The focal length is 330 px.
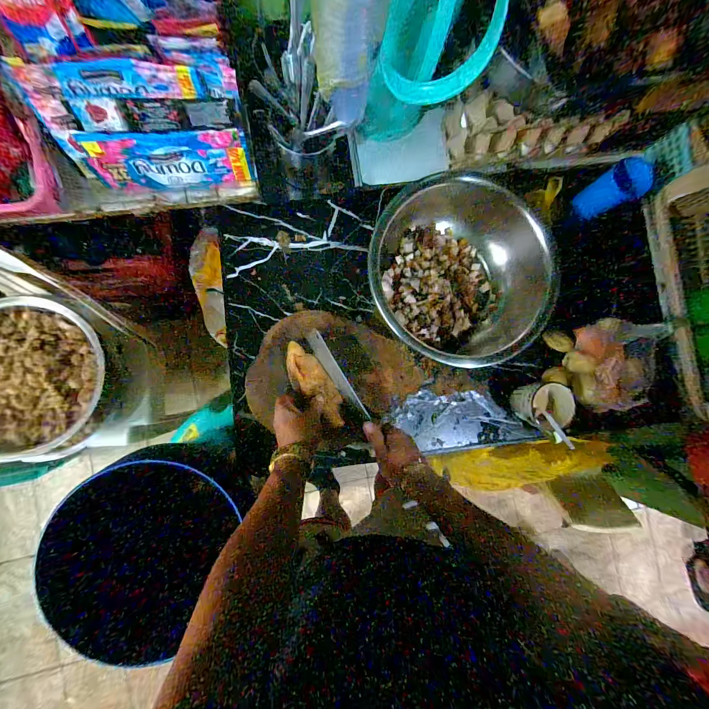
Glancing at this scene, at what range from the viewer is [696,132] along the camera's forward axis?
1.998ft

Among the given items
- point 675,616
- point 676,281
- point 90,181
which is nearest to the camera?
point 90,181

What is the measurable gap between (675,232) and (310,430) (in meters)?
0.81

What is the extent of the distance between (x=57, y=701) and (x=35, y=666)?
141mm

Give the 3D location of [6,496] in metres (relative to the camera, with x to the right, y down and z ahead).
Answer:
(-1.201, 0.491, 1.143)

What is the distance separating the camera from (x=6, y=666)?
113.0 cm

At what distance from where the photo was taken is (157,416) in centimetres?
93.8

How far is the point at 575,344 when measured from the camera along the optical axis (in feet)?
2.28

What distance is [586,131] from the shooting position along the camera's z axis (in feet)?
1.98

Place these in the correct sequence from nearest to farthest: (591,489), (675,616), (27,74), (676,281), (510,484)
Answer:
(27,74)
(676,281)
(591,489)
(510,484)
(675,616)

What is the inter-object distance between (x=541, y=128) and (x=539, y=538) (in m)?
1.50

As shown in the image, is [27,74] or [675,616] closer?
[27,74]

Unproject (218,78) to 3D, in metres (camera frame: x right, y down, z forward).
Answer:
(-0.195, -0.394, 0.473)

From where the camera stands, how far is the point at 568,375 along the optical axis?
69.8 cm

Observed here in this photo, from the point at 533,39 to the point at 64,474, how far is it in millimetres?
1725

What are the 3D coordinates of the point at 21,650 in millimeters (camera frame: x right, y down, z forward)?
(-1155, 1026, 1148)

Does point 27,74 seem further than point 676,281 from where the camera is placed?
No

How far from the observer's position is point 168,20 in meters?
0.44

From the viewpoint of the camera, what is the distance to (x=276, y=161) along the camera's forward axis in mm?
586

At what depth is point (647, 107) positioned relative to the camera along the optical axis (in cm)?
55.6

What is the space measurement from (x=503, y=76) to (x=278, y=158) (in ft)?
1.23

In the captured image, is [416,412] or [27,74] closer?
[27,74]

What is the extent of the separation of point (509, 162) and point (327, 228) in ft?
1.21
